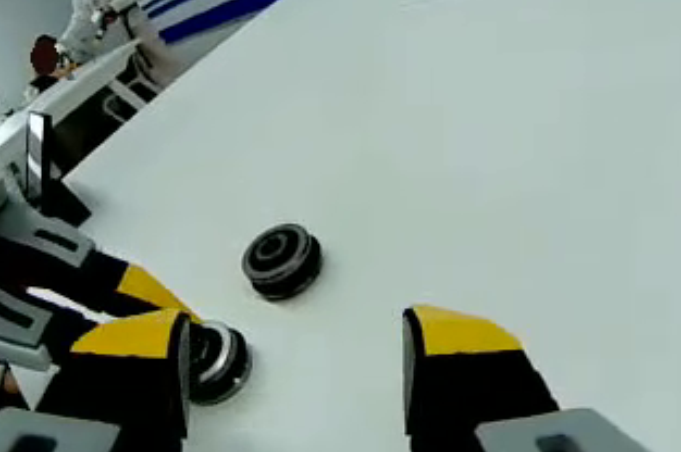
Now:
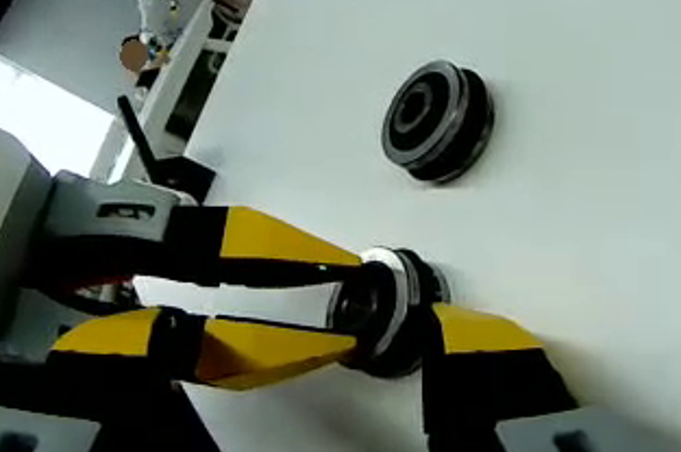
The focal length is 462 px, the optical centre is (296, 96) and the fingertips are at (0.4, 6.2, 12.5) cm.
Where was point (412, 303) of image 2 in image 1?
[227, 363]
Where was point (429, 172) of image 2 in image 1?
[265, 289]
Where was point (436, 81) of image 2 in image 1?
[291, 236]
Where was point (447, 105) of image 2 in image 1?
[292, 254]
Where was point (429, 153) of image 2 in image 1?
[270, 278]
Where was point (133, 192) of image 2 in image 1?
[64, 228]
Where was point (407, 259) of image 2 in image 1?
[234, 336]
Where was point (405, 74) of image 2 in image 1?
[273, 223]
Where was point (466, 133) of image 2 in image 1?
[297, 276]
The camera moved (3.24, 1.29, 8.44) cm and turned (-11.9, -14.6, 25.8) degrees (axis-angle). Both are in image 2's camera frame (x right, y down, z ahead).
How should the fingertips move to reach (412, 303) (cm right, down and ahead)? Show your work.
In image 1: (227, 363)
Lens distortion: too large to triangulate
Estimated depth ~ 12.1 cm
Right of the camera ~ 3.4 cm
Down from the camera ~ 6.0 cm
From the fingertips = (right, down, depth) - fingertips = (3.4, 6.0, 12.1) - (0.4, 6.2, 12.5) = (3.0, -0.2, -0.4) cm
Between the fingers? maybe
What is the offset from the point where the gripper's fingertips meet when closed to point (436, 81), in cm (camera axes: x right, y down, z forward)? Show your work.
In image 1: (291, 236)
Lens distortion: too large to triangulate
Estimated depth ~ 16.0 cm
Right of the camera ~ 5.0 cm
Down from the camera ~ -0.5 cm
From the fingertips = (right, down, depth) - fingertips = (5.0, -0.5, 16.0) - (0.4, 6.2, 12.5) = (4.6, -6.7, 3.5) cm
Between the fingers? no
